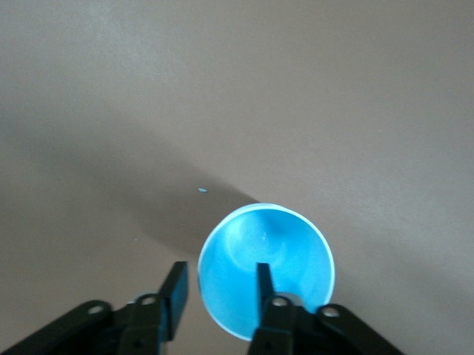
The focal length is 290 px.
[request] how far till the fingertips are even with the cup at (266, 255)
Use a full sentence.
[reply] Counting only the direction the gripper points, the cup at (266, 255) is ahead of the jaw tips by 96 millimeters.
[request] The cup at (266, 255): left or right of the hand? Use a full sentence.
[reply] For alignment with the cup at (266, 255), the direction of travel is right.
